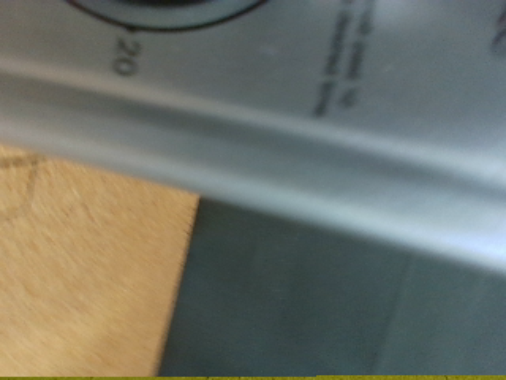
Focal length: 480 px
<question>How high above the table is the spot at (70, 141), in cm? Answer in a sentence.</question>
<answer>Its height is 11.1 centimetres.</answer>
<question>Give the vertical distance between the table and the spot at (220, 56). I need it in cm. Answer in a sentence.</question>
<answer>It's 12.7 centimetres up.</answer>
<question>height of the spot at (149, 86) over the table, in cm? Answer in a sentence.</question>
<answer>Its height is 11.9 centimetres.</answer>
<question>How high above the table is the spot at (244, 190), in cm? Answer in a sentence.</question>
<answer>It's 13.3 centimetres up.</answer>
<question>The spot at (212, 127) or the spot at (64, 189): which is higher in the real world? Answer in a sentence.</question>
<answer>It's the spot at (212, 127).</answer>
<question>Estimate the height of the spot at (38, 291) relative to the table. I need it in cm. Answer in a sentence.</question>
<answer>Its height is 0.0 centimetres.</answer>
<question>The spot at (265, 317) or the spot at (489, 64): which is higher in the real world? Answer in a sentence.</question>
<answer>It's the spot at (489, 64).</answer>
